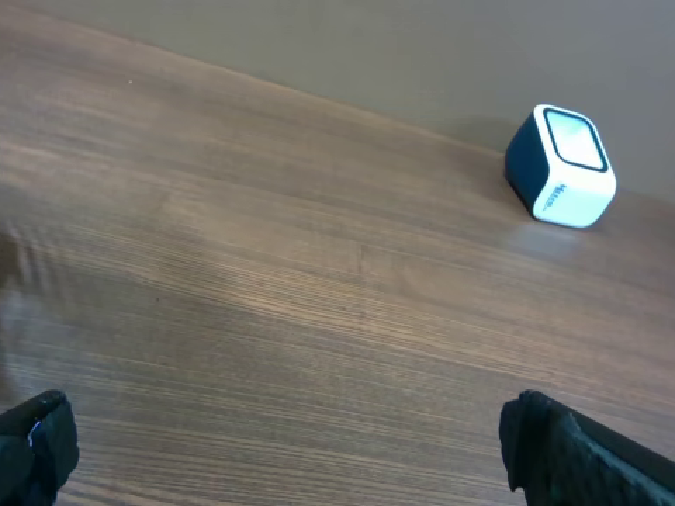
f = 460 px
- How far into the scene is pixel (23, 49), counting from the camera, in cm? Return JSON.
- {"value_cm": 44.9}
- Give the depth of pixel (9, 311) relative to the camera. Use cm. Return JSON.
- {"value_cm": 24.3}
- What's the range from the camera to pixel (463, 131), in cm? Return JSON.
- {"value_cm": 64.1}
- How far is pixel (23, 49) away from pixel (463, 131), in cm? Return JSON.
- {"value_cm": 53.9}
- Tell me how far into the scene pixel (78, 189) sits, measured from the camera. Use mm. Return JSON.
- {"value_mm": 333}
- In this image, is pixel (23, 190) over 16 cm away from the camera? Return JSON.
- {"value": true}
